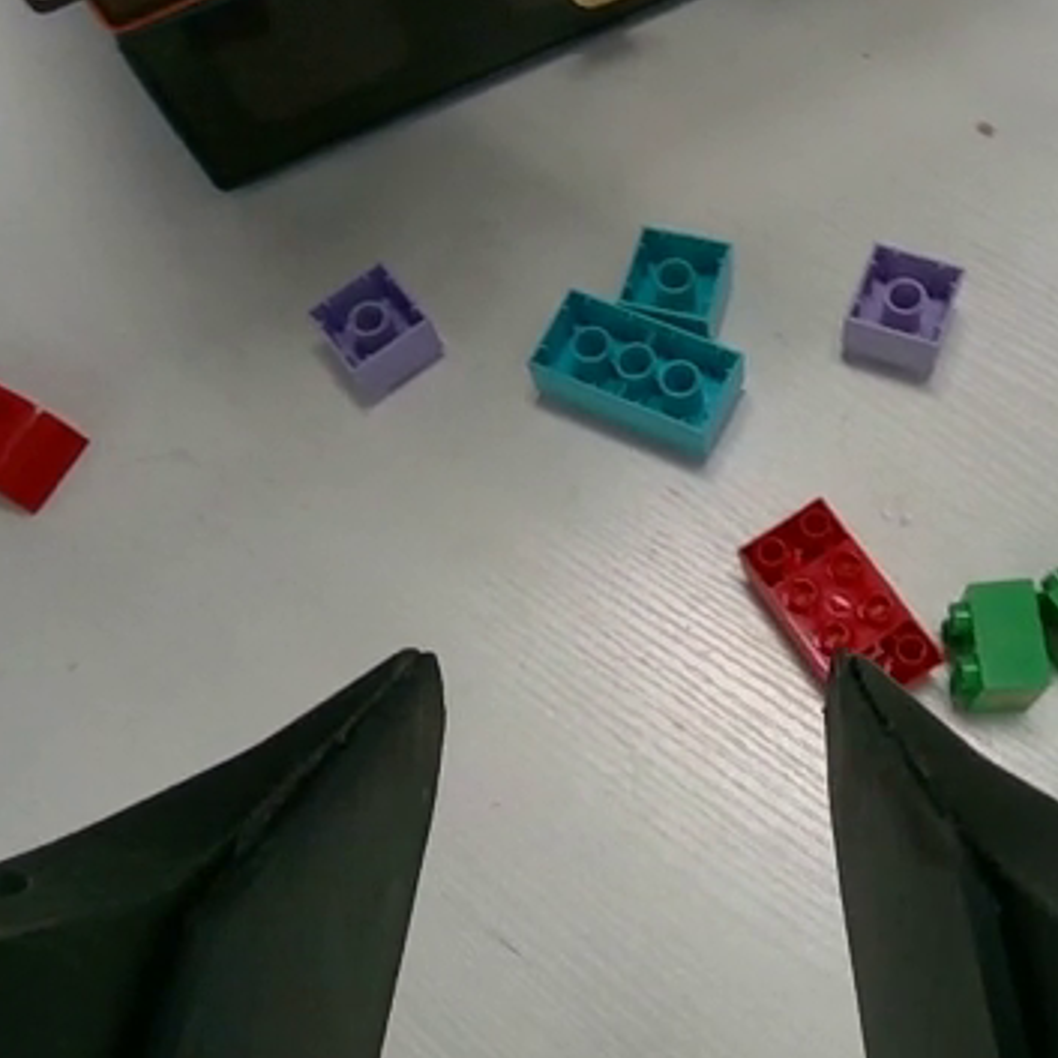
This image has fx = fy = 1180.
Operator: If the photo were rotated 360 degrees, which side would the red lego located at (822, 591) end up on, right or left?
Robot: right
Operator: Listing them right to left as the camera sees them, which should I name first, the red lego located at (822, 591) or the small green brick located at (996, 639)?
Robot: the small green brick
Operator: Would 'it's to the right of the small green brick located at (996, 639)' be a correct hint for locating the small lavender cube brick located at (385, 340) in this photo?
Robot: no
